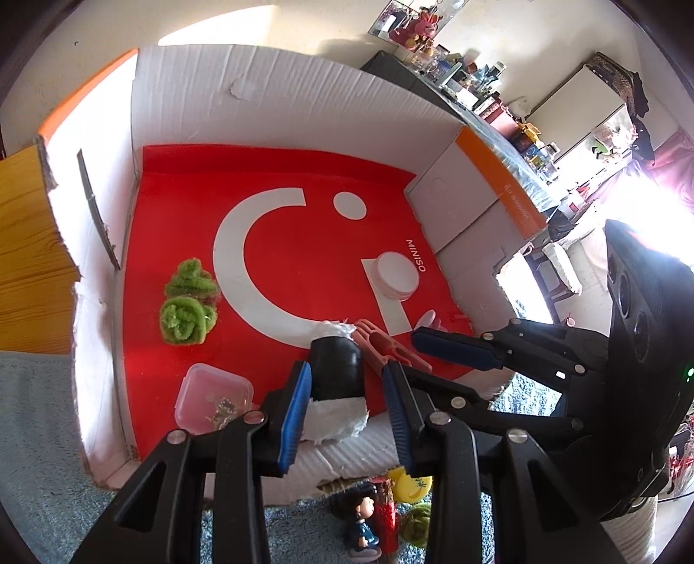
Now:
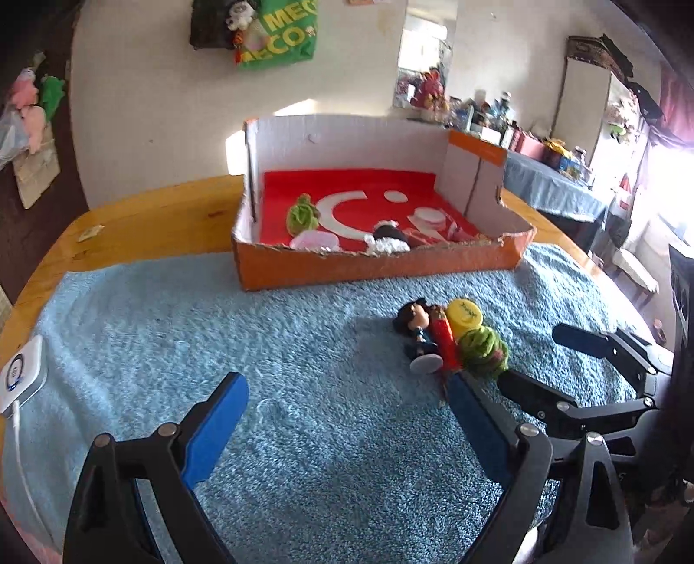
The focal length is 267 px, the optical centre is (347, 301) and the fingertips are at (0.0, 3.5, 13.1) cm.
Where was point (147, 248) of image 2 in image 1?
out of view
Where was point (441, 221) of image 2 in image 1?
[413, 291]
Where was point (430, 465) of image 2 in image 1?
out of view
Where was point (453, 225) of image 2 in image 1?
[431, 322]
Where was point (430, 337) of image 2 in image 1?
[372, 529]
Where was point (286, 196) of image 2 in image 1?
[178, 195]
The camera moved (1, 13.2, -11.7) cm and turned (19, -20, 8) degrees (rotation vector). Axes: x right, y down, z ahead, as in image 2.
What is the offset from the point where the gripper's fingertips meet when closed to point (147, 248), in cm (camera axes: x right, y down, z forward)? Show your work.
Same point in image 1: out of view, so can't triangulate
Depth by eye ≈ 23.5 cm
Right of the camera ≈ -22.6 cm
Down from the camera ≈ -6.0 cm
From the fingertips = (right, down, depth) - fingertips = (-22.6, -6.0, 23.5) - (0.0, 3.5, 13.1) = (-22.6, -9.5, 10.4) cm
If I closed now, would that point be between the fingertips? no
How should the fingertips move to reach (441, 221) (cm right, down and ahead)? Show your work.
Same point in image 1: (413, 291)
Lens distortion: small
Without the rotation = (413, 291) rotated by (-19, 20, -8) degrees = (537, 370)
Disparity in y = 370 - 221 = 149 px
Pixels from centre = 370 - 301 = 69 px
Depth = (focal length · move down - pixels from centre · move ahead) / disparity = (267 · 13.2 - 69 · (-11.7)) / 149 = (3524.4 - (-807.3)) / 149 = 4331.7 / 149 = 29.1 cm
Right of the camera ≈ 11.1 cm
Down from the camera ≈ -9.4 cm
From the fingertips = (right, down, depth) - fingertips = (11.1, -9.4, 29.1) - (0.0, 3.5, 13.1) = (11.1, -12.9, 16.0) cm
If I closed now, would that point be between the fingertips? no
